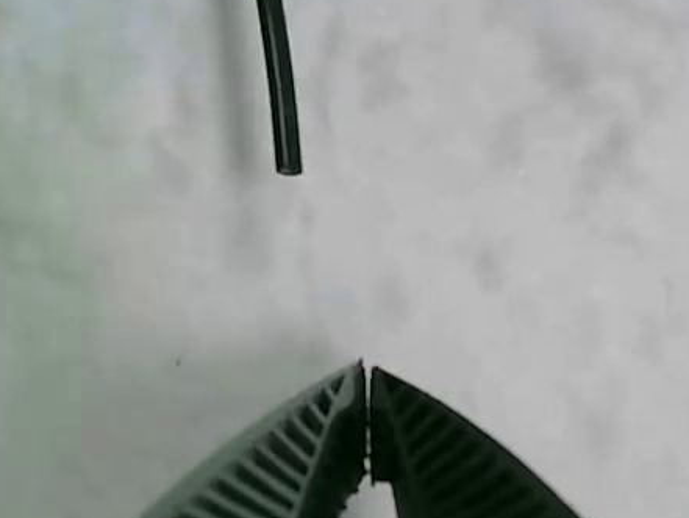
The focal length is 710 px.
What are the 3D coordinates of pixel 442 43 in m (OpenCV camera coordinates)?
(0.020, -0.044, 0.141)

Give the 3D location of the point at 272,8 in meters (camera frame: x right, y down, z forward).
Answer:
(-0.014, -0.049, 0.140)

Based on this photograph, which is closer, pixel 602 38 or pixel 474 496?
pixel 474 496

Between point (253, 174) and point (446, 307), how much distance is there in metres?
0.047

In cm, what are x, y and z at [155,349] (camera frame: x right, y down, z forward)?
(-3.8, 1.8, 14.5)

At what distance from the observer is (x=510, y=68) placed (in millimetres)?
139

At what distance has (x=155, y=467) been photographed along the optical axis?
144 mm

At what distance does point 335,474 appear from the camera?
0.105 m

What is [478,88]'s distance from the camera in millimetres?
140

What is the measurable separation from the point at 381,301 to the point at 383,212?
0.69 inches

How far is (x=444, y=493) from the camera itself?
96 mm

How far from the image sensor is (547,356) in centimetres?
13.3

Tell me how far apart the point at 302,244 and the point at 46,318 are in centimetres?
5.5

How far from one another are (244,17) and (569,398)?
10.0 cm

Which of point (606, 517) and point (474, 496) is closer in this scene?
point (474, 496)

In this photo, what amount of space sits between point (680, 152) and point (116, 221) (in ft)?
0.370

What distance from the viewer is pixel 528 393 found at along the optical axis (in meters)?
0.133

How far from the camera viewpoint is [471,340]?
135 mm

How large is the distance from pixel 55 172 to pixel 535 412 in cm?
10.9

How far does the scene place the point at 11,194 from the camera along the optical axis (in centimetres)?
15.3

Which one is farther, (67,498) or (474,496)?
(67,498)
